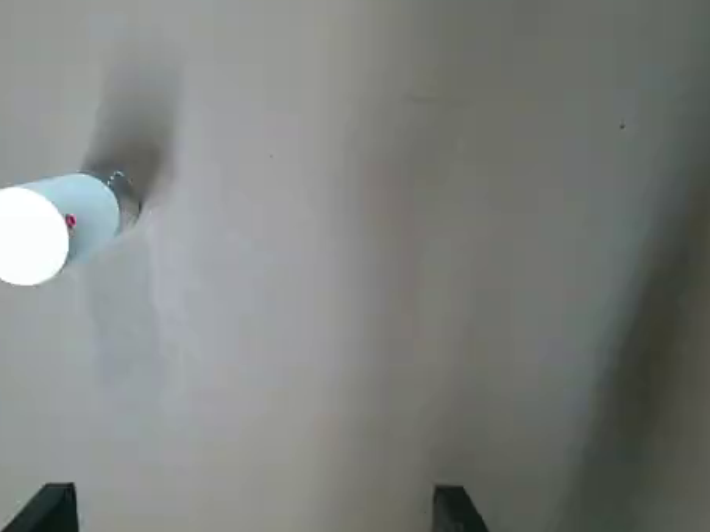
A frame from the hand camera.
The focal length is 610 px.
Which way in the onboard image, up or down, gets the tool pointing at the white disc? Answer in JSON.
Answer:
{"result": "up"}
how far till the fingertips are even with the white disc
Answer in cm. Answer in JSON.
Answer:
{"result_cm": 20.7}
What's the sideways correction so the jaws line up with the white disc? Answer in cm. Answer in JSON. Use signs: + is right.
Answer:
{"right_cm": -15.6}
